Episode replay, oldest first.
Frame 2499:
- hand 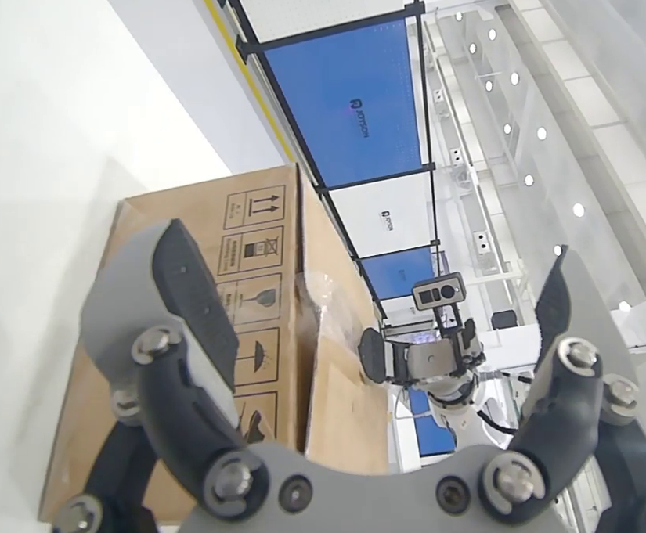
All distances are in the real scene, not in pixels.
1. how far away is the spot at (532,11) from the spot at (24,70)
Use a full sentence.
Measured point to point, the spot at (24,70) and the spot at (532,11) are 727.5cm apart.
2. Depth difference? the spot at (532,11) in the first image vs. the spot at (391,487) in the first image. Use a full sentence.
The extra depth of the spot at (532,11) in the first image over the spot at (391,487) in the first image is 515.3cm.
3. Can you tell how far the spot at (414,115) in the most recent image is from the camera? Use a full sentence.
The distance from the camera to the spot at (414,115) in the most recent image is 278.9cm.
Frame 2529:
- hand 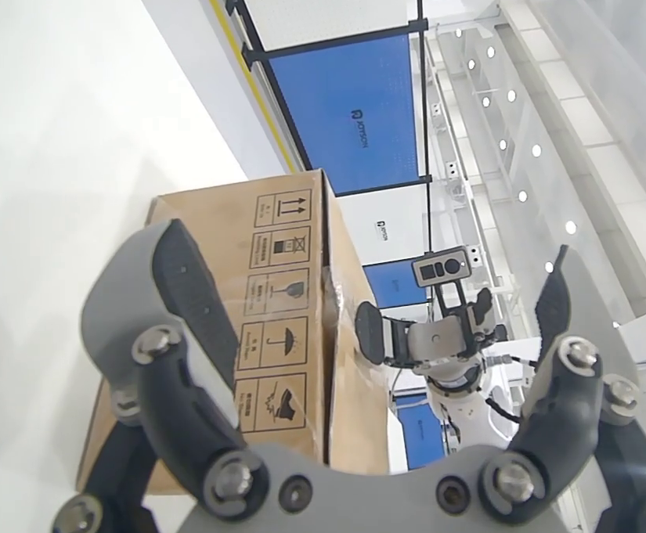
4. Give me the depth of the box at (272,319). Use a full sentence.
The box at (272,319) appears at a camera distance of 28.3cm.
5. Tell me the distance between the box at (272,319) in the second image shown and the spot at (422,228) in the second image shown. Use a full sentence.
The direct distance between the box at (272,319) in the second image shown and the spot at (422,228) in the second image shown works out to 395.4cm.
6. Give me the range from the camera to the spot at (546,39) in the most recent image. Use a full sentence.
Looking through the camera, the spot at (546,39) in the most recent image is about 527.3cm away.
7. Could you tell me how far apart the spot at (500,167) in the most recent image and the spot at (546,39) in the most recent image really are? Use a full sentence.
Between the spot at (500,167) in the most recent image and the spot at (546,39) in the most recent image, the distance is 235.3cm.
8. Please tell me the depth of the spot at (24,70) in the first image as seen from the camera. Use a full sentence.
The distance between the lens and the spot at (24,70) in the first image is 26.9cm.
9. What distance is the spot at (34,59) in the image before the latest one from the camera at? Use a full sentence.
Relative to the camera, the spot at (34,59) in the image before the latest one sits at a depth of 27.7cm.
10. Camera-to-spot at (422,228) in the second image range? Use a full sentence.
Seen from the camera, the spot at (422,228) in the second image lies at a depth of 404.0cm.
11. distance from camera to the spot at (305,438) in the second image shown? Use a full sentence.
Looking through the camera, the spot at (305,438) in the second image shown is about 23.5cm away.
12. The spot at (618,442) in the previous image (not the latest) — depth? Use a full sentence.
Along the camera's viewing axis, the spot at (618,442) in the previous image (not the latest) is 6.9cm out.
